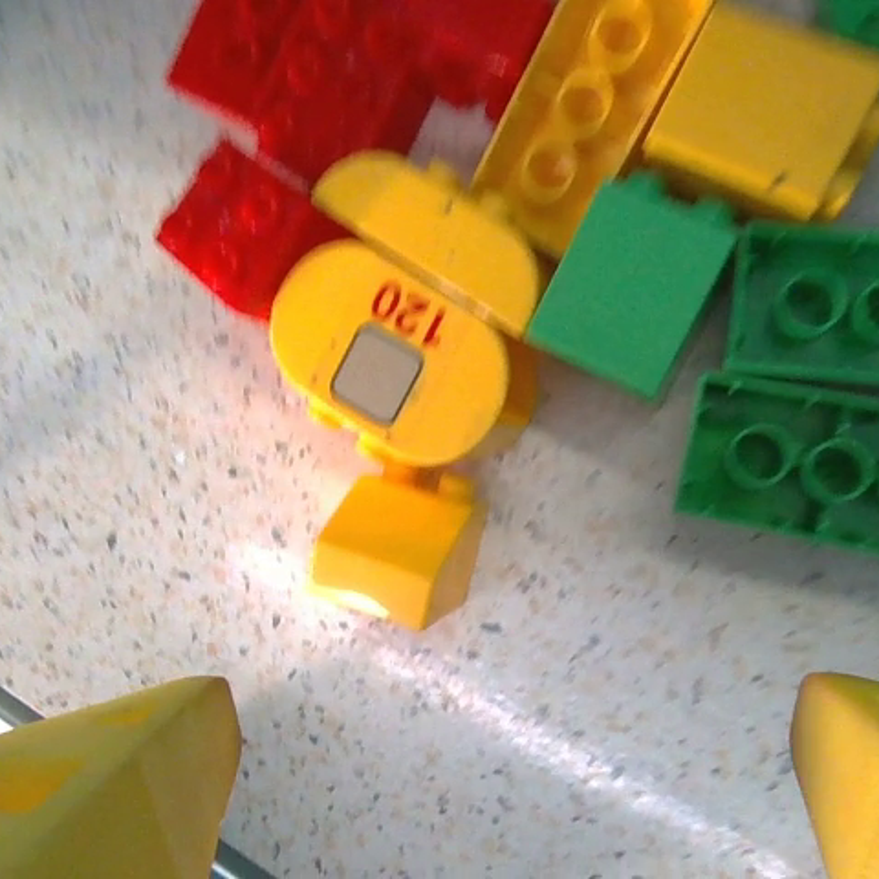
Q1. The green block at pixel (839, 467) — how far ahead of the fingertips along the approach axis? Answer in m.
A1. ~0.067m

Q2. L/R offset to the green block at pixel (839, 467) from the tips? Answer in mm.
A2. 70mm right

